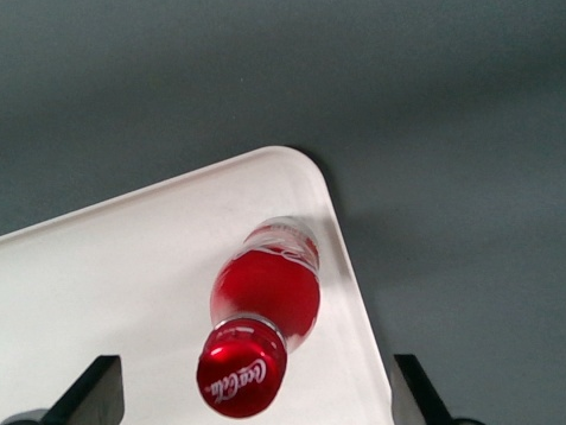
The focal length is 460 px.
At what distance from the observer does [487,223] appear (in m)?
0.31

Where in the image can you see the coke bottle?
(258, 309)

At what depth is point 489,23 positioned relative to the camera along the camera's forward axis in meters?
0.30

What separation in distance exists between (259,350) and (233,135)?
7.71 inches

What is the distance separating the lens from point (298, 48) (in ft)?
1.00

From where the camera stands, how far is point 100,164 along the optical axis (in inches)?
12.50

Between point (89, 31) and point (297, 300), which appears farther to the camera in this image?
point (89, 31)

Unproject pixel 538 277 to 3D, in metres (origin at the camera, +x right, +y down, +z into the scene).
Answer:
(0.177, 0.045, 0.317)

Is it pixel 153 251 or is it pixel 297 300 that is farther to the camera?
pixel 153 251

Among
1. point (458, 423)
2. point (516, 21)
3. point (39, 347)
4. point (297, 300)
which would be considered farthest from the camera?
point (39, 347)

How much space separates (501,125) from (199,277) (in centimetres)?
23.1

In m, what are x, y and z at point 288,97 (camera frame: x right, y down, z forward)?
(0.004, -0.078, 0.309)

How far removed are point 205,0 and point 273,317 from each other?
0.742 ft

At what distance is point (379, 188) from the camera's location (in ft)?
1.03

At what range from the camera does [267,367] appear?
144 mm

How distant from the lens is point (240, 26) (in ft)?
1.00

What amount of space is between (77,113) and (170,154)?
0.232 ft

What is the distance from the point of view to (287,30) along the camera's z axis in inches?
11.97
